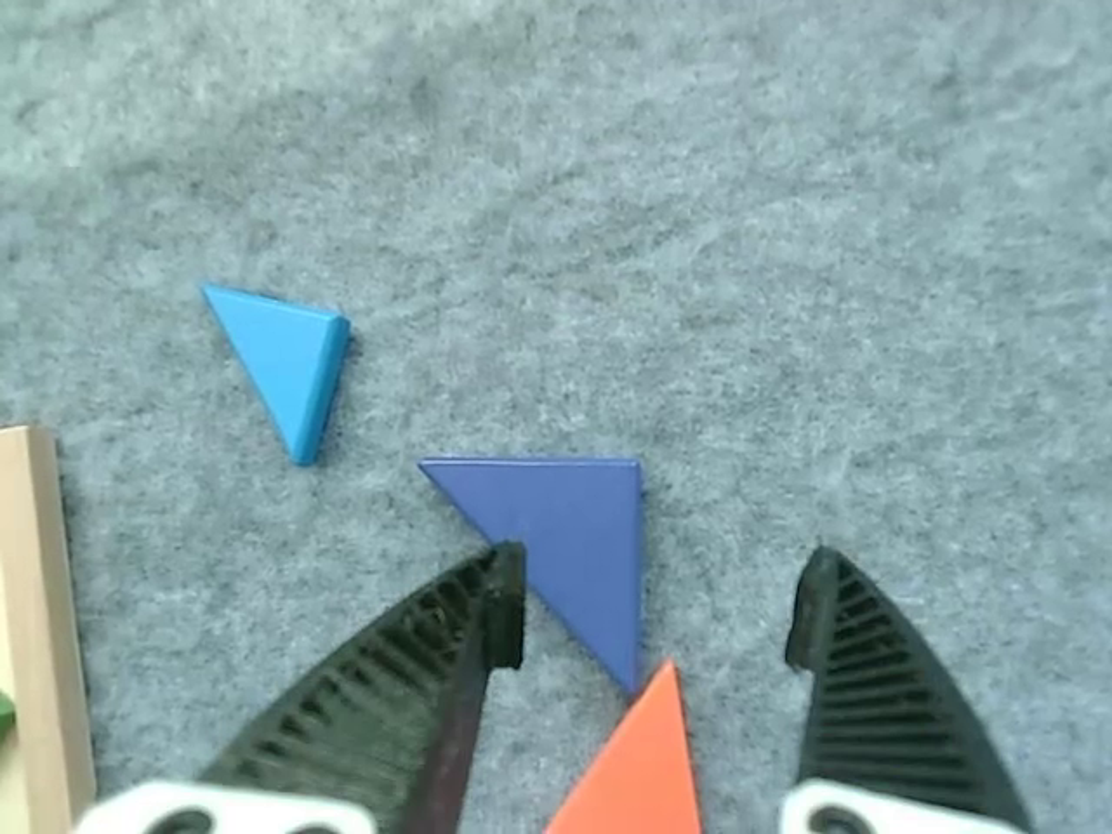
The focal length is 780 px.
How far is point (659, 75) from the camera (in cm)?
18.1
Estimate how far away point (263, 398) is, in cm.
17.2
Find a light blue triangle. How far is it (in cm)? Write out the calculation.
Location: (291, 346)
Opposite edges: (251, 378), (347, 327)
Apparent size = sqrt((347 - 251)^2 + (378 - 327)^2) = 109 px
Physical size: about 2.4 cm
Distance from the camera = focal length * physical size / apparent size = 780 * 2.4 / 109 = 17.2 cm
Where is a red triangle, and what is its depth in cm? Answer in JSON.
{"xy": [638, 782], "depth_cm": 15.3}
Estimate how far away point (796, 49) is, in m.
0.179
